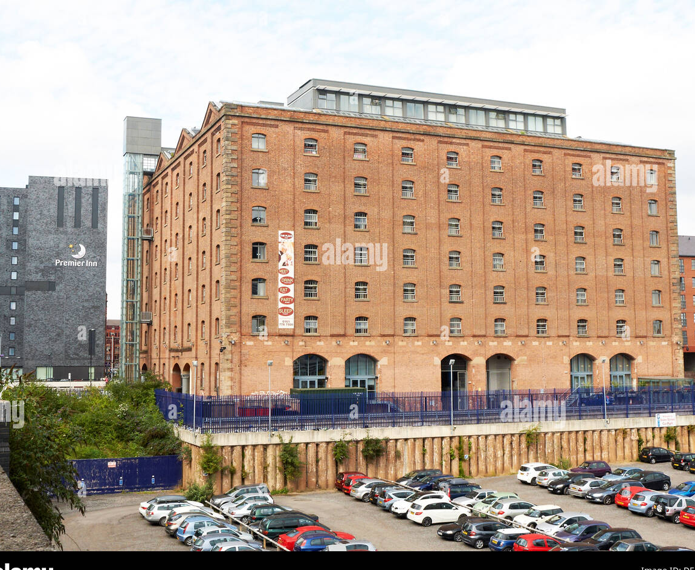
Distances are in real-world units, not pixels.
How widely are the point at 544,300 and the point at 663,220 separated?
15244 millimetres

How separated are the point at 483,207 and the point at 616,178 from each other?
46.3 ft

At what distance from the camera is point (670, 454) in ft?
163

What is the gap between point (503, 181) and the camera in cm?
6377

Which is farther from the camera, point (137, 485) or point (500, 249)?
point (500, 249)

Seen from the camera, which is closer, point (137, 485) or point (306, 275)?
point (137, 485)

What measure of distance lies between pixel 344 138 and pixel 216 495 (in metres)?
30.2

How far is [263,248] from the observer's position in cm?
5568

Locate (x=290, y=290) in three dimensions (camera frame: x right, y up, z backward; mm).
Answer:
(-4101, -414, -55449)

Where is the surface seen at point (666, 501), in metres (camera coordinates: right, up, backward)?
(14.38, -9.77, -34.32)

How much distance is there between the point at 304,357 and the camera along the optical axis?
55824 millimetres

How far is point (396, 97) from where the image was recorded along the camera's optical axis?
211 feet

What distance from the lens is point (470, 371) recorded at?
60487 mm

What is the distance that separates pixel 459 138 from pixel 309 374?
2316cm

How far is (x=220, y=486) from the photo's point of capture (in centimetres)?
4024

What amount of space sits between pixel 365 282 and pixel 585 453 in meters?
20.0

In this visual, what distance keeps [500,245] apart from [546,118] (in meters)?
14.7

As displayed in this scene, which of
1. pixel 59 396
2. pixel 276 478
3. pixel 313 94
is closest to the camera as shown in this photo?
pixel 276 478

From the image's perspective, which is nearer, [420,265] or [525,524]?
[525,524]

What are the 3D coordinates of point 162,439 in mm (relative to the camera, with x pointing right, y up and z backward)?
(-11329, -9442, -46817)

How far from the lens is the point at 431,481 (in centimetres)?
4011

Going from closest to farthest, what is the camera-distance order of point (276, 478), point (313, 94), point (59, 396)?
point (276, 478)
point (59, 396)
point (313, 94)

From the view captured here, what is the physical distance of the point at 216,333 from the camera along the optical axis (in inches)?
2204
